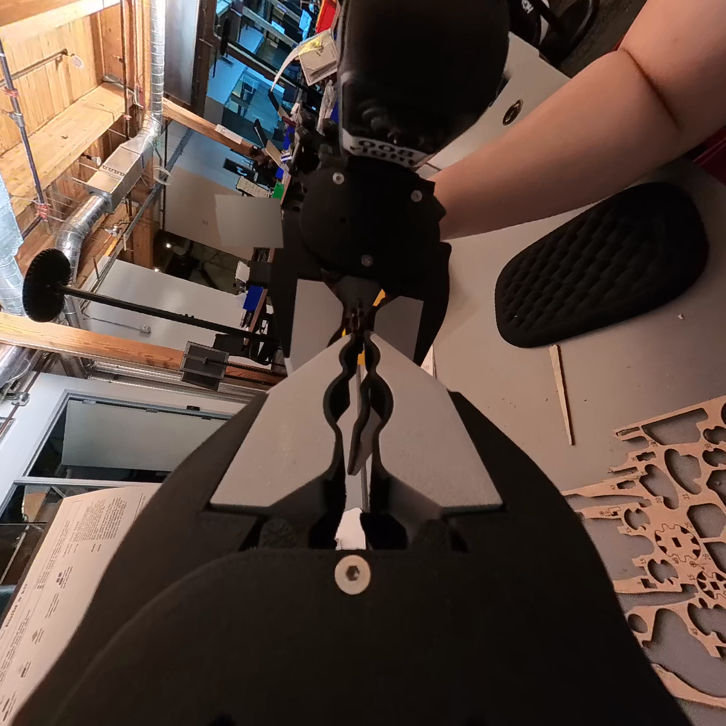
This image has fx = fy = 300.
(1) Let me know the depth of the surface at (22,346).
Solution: about 2.558 m
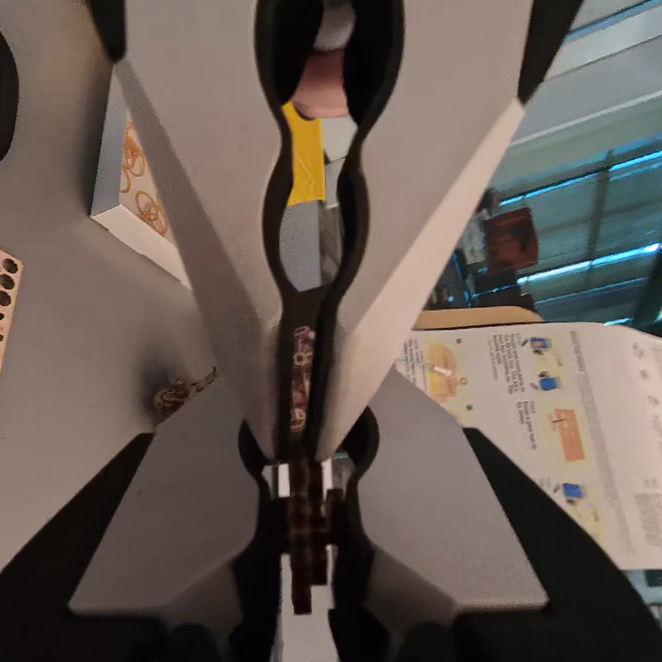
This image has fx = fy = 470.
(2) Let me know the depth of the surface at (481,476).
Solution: about 0.083 m
